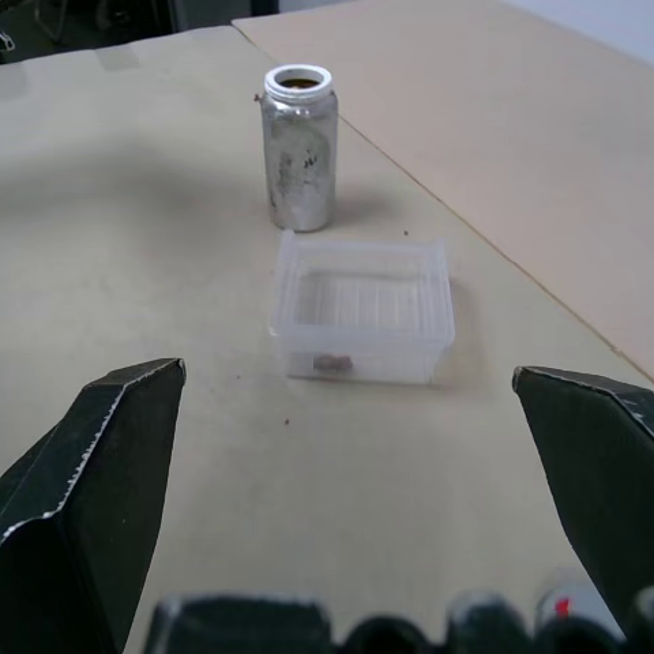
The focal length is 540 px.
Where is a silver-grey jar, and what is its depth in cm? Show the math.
Position in the image: (297, 102)
Opposite edges: (299, 64), (299, 230)
Apparent size = 230 − 64 = 166 px
Physical size ≈ 10.8 cm
Depth = focal length × physical size ÷ apparent size = 540 × 10.8 ÷ 166 = 35.1 cm
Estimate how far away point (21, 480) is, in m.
0.061
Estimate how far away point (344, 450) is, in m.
0.267
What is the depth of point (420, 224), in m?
0.394
